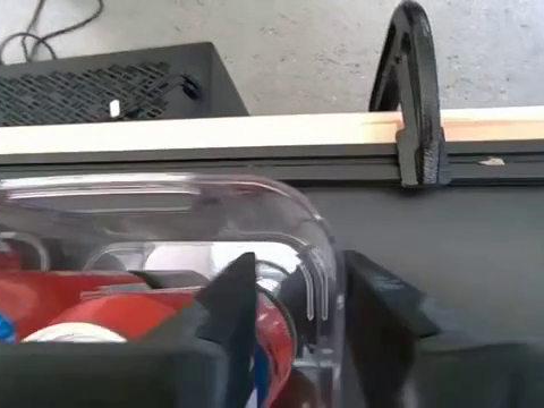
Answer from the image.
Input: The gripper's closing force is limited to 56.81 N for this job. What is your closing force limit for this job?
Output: My closing force limit is 56.81 N.
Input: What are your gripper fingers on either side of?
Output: The clear plastic container's wall
Input: In this picture, how far from the camera is the black box located at 64,79, in mm?
Output: 494mm
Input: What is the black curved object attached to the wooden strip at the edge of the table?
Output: A clamp
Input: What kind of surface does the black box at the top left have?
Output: A perforated, vent-like pattern
Input: Along the viewing direction, how far away is the surface at 105,34, in mm?
Output: 1247mm
Input: The black clamp located at 416,103 closer than 100mm to the lens? Return a boolean.
Output: false
